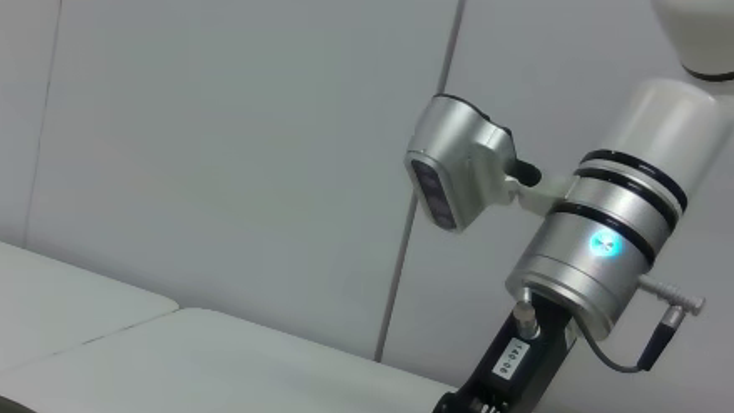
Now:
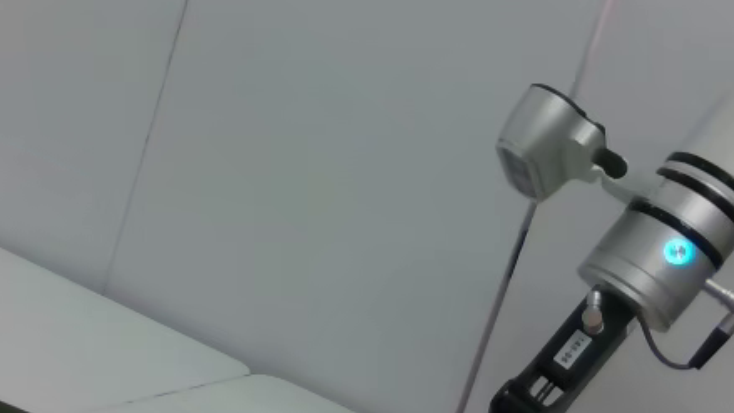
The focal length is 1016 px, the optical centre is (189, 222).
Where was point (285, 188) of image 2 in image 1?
[193, 119]
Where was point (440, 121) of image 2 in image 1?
[339, 33]
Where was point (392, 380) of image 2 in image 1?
[319, 298]
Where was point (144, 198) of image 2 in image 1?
[53, 145]
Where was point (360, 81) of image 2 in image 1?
[256, 1]
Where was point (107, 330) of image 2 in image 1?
[30, 283]
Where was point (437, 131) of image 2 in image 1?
[337, 44]
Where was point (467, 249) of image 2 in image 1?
[379, 160]
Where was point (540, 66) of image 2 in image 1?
out of view
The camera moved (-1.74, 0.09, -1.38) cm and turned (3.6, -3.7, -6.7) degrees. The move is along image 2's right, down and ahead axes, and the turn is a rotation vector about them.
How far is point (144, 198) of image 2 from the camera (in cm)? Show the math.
Same point in image 1: (53, 145)
Lens distortion: small
Without the rotation = (53, 145) rotated by (-3.6, 3.7, 6.7) degrees = (126, 198)
Parallax in x = 126 - 144 = -18 px
Pixels from centre = 126 - 189 = -63 px
Depth = (focal length * move right - pixels from centre * move ahead) / parallax = (1016 * (-1.74) - (-63) * (-1.38)) / (-18) = (-1767.84 - 86.94) / (-18) = -1854.78 / (-18) = 103.0 cm
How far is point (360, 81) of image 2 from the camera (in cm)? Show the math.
Same point in image 1: (256, 1)
Lens distortion: small
Without the rotation = (256, 1) rotated by (-3.6, 3.7, 6.7) degrees = (343, 79)
Parallax in x = 343 - 360 = -17 px
Pixels from centre = 343 - 189 = 154 px
Depth = (focal length * move right - pixels from centre * move ahead) / parallax = (1016 * (-1.74) - 154 * (-1.38)) / (-17) = (-1767.84 - (-212.52)) / (-17) = -1555.32 / (-17) = 91.5 cm
